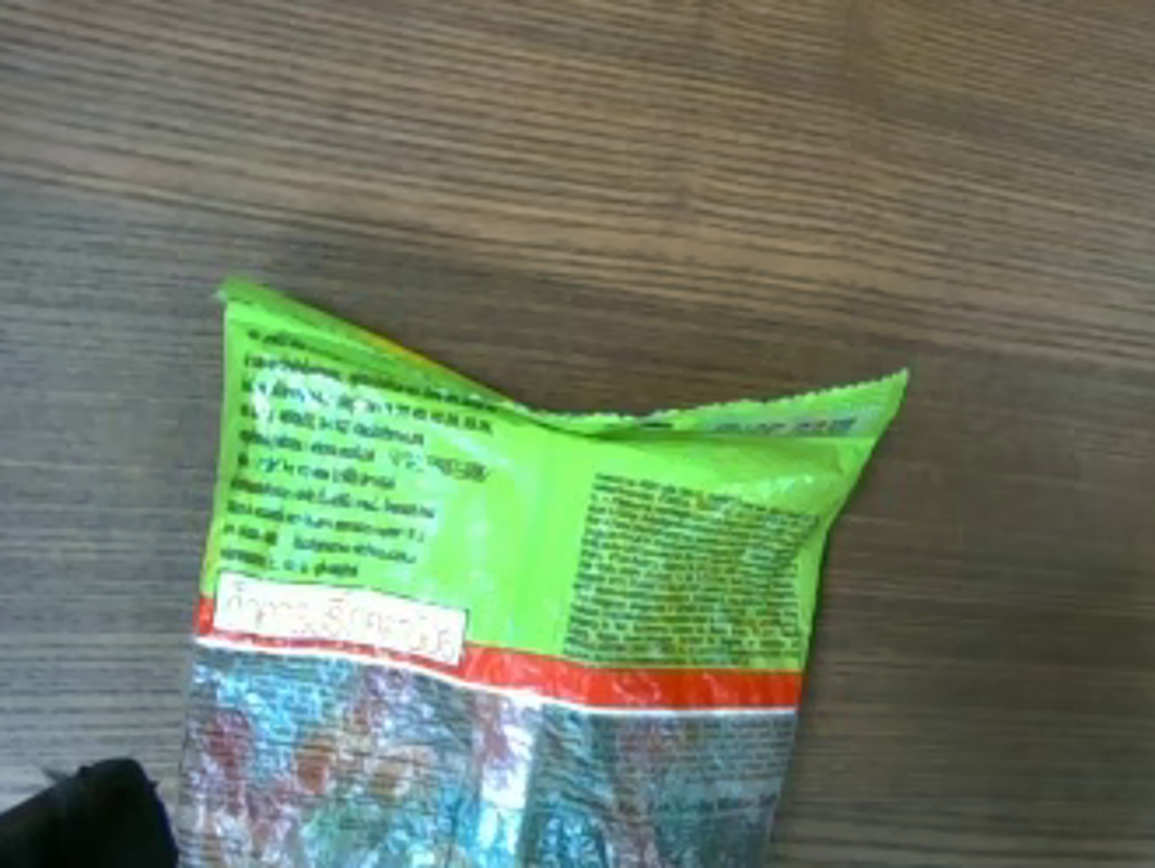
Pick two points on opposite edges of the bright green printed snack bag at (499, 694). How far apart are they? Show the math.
Physical size ≈ 12.6 cm
Endpoints: (198, 662), (793, 727)
Size in the image = √((793 − 198)² + (727 − 662)²) = 599 px
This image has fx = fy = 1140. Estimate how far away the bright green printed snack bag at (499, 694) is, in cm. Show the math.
Distance from the camera = focal length × physical size / size in the image = 1140 × 12.6 / 599 = 24.0 cm
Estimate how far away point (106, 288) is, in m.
0.231
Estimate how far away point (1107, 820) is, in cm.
30.5
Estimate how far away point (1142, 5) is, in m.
0.294
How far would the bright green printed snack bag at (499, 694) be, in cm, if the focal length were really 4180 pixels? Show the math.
Distance from the camera = focal length × physical size / size in the image = 4180 × 12.6 / 599 = 87.9 cm
